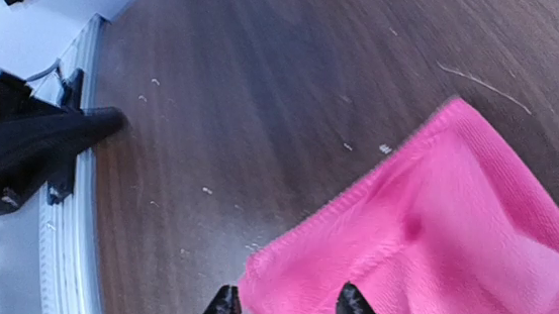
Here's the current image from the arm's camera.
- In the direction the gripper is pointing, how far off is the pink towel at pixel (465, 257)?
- 1.0in
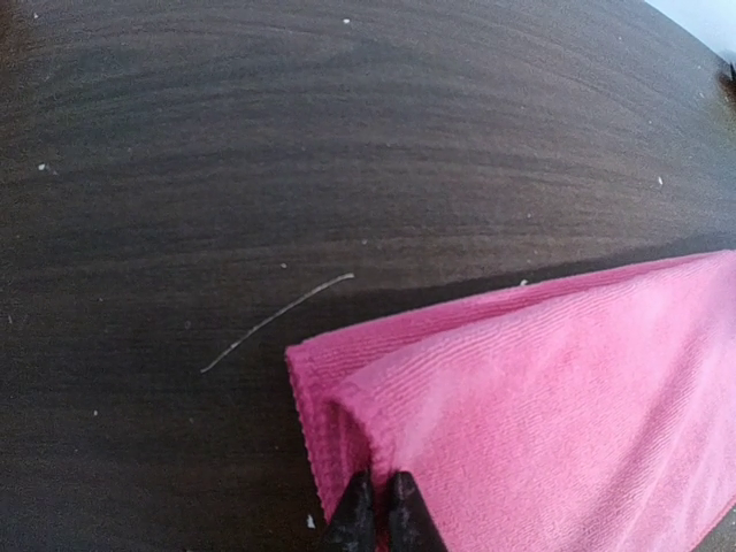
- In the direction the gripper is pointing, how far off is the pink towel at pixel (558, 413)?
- 1.3in
